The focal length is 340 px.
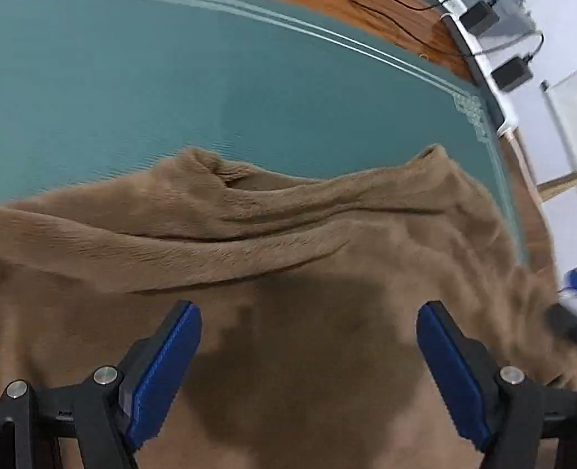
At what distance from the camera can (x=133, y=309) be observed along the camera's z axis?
0.553 ft

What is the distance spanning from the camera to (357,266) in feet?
0.78

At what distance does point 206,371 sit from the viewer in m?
0.18

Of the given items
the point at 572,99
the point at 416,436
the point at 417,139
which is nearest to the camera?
the point at 416,436

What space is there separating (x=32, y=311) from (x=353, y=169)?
0.26 m

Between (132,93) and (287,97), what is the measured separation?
0.417 ft

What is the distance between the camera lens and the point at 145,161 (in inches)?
8.10

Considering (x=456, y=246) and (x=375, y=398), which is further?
(x=456, y=246)

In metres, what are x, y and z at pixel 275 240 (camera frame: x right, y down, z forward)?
(-0.008, 0.004, 0.211)

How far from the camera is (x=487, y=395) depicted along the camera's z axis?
0.06 meters

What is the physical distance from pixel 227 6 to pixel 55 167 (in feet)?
0.71

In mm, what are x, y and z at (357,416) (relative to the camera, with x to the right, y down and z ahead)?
(46, 127, 209)

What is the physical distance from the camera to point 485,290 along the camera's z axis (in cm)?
28.7

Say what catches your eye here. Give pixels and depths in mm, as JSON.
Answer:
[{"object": "brown fleece garment", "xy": [259, 259], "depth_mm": 205}, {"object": "green mat", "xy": [149, 86], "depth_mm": 217}]

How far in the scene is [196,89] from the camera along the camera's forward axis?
23.4cm

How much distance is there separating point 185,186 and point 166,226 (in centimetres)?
2.4

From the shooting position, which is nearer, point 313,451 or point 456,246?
point 313,451

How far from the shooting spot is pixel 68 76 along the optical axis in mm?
189
